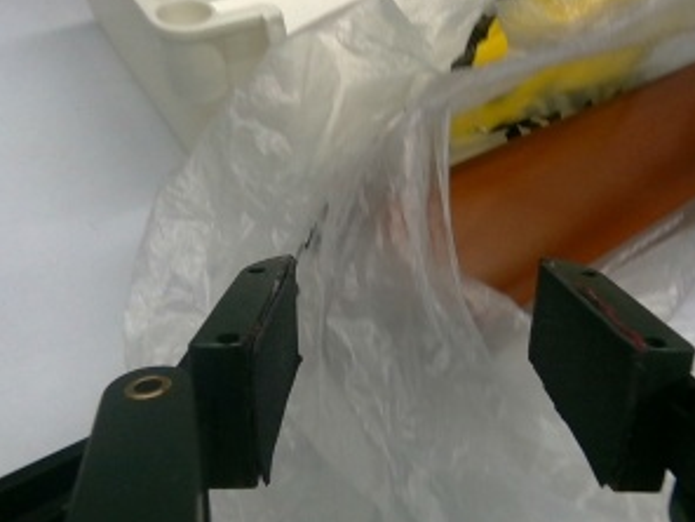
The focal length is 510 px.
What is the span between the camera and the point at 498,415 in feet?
0.457

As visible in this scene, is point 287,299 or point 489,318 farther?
point 489,318

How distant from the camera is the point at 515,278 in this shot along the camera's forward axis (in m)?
0.148

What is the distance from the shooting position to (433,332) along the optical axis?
0.438 ft

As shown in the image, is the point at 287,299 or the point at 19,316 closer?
the point at 287,299

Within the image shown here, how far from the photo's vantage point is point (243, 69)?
0.535ft

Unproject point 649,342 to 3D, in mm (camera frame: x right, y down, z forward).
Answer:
(43, 12, 70)

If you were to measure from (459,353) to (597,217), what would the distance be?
0.075 meters

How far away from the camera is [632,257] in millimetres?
194

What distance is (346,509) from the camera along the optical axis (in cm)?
13.3

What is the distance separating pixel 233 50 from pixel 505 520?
15.4 cm

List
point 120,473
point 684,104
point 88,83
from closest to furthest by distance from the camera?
point 120,473, point 684,104, point 88,83

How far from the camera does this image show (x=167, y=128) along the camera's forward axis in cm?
23.6

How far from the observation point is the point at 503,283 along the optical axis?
0.146m

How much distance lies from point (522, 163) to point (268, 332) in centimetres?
12.9

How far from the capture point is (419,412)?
13.7 centimetres

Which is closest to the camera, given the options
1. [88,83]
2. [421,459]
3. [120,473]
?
[120,473]

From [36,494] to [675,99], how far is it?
0.786ft

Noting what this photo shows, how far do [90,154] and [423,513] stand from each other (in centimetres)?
19.6

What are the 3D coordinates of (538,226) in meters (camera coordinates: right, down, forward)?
(0.062, -0.011, 0.163)

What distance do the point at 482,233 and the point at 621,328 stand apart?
87 millimetres

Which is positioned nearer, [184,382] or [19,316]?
[184,382]

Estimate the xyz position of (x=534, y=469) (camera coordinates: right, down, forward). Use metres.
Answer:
(0.052, 0.058, 0.139)
